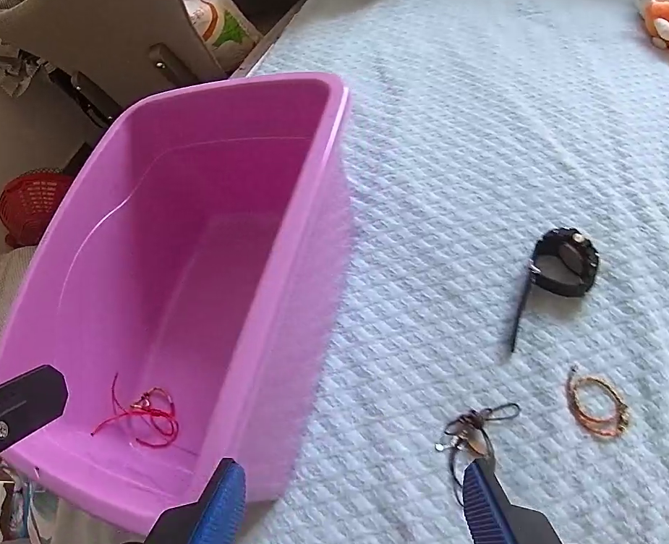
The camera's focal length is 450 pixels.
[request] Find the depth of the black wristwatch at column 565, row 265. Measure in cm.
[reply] Approximately 39.5 centimetres.
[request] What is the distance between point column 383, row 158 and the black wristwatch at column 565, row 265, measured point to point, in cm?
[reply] Approximately 24.4 centimetres.
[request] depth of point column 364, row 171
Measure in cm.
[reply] Approximately 52.2 centimetres.
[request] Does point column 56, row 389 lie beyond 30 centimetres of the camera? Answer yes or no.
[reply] No.
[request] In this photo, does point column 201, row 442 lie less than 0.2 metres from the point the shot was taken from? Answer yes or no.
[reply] No.
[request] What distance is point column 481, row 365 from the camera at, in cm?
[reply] Approximately 37.7 centimetres.
